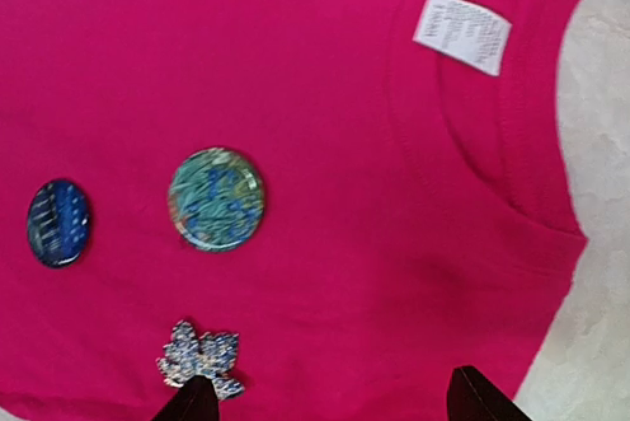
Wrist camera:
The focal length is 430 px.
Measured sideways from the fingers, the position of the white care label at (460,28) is 5.8 centimeters right.
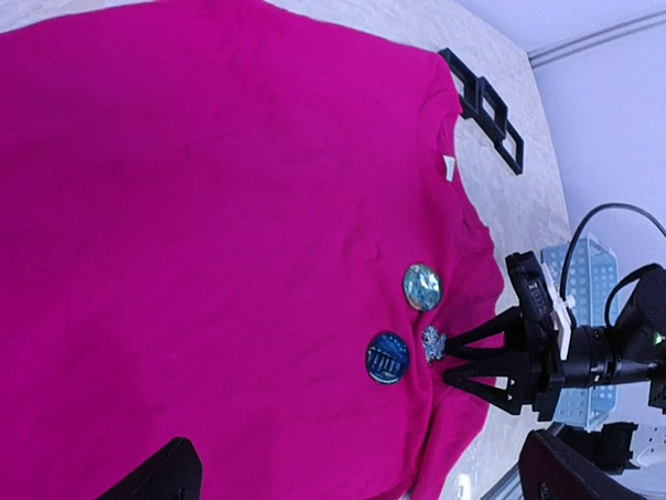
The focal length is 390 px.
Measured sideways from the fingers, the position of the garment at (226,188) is 8.4 centimeters left.
